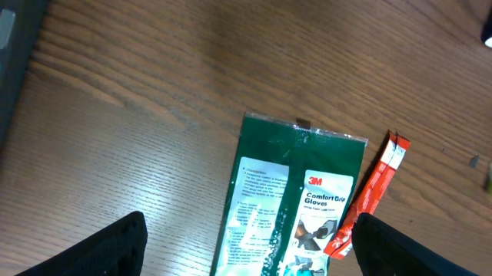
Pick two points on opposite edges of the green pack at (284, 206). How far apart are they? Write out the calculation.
True size ≈ 13.0 cm
Edge pixels: (227, 193), (342, 219)
Size in the image = sqrt((342 - 227)^2 + (219 - 193)^2) = 118 px
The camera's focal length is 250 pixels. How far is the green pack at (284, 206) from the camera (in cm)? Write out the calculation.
Depth = focal length * true size / size in the image = 250 * 13.0 / 118 = 27.5 cm
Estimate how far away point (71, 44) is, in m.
0.217
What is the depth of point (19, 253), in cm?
24.1
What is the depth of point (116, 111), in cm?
23.2
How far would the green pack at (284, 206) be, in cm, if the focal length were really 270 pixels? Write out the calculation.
Depth = focal length * true size / size in the image = 270 * 13.0 / 118 = 29.7 cm
